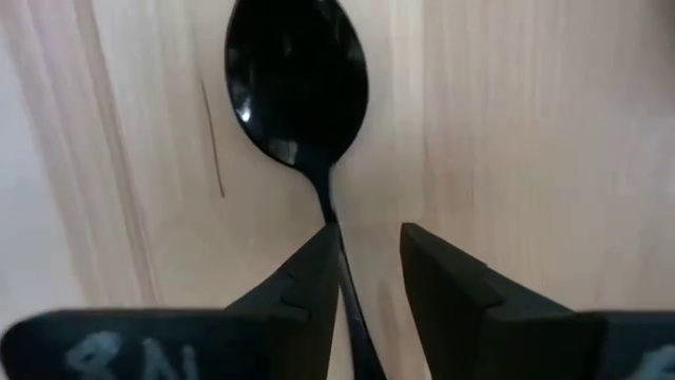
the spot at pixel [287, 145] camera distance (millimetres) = 107
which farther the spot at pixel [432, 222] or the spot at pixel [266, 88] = spot at pixel [432, 222]
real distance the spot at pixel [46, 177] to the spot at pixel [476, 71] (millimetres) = 144
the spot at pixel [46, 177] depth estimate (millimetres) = 107
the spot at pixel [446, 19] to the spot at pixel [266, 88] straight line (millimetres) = 63
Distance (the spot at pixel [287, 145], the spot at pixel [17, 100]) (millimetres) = 81
